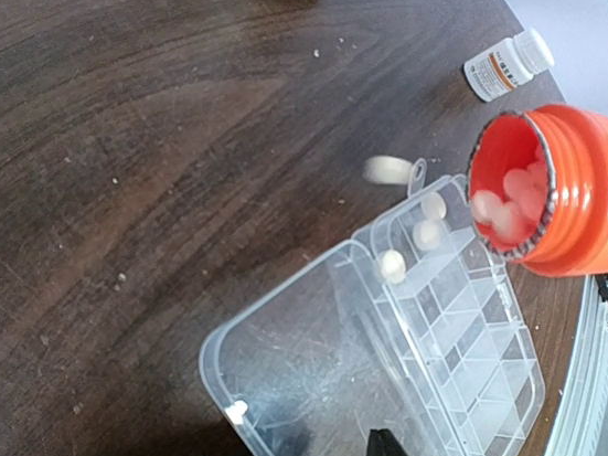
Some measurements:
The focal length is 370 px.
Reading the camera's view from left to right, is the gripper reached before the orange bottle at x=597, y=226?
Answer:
yes
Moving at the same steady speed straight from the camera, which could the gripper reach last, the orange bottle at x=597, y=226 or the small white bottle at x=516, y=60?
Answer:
the small white bottle
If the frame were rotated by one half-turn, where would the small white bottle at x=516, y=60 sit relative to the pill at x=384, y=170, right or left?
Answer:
left
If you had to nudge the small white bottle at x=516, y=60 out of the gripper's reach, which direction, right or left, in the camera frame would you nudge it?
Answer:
right
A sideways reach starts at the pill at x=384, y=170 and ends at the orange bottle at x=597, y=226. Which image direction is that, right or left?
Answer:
right
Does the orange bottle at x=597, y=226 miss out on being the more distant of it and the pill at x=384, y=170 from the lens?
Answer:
yes
